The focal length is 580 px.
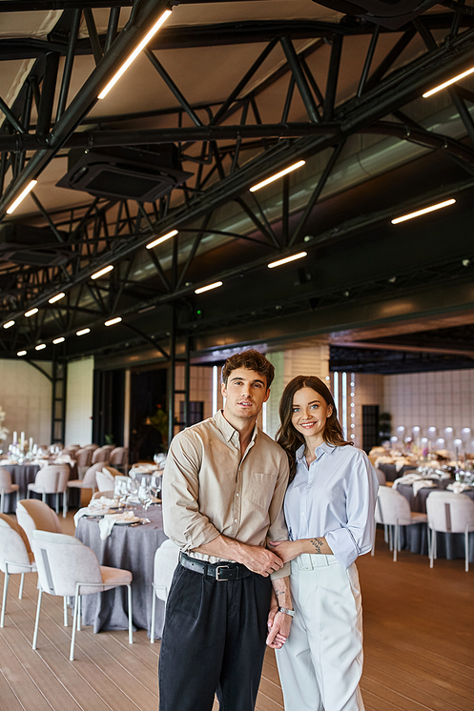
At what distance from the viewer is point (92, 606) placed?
16.1 ft

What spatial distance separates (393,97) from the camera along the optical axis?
4.42 metres

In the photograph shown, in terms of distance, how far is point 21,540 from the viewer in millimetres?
4857

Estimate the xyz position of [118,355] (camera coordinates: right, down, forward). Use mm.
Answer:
(-3824, 15, 18810)

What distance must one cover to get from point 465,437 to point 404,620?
1601cm

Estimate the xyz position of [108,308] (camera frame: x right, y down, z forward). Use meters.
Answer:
(-2.93, -1.07, 13.23)

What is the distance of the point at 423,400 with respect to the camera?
840 inches

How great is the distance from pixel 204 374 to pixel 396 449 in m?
7.40

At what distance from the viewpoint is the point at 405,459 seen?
11608 mm

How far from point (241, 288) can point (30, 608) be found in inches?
339

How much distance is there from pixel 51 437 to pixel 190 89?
1762 centimetres

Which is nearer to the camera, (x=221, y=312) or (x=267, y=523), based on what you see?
(x=267, y=523)

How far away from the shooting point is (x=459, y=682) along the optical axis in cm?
389

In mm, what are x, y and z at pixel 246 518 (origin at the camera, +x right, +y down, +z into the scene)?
(37, 639, 2273)

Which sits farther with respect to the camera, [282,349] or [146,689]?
[282,349]

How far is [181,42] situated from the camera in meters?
4.36

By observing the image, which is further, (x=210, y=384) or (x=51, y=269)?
(x=210, y=384)

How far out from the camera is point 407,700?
363 centimetres

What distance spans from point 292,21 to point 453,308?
5.31 metres

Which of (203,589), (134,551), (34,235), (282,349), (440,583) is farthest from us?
(282,349)

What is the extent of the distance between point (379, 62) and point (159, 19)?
3.95m

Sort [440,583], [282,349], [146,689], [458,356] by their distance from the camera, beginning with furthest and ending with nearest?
1. [458,356]
2. [282,349]
3. [440,583]
4. [146,689]

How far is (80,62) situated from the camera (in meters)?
4.73
